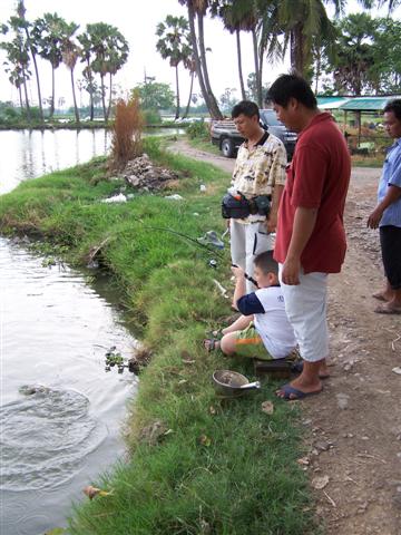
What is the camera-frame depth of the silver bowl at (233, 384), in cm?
344.7
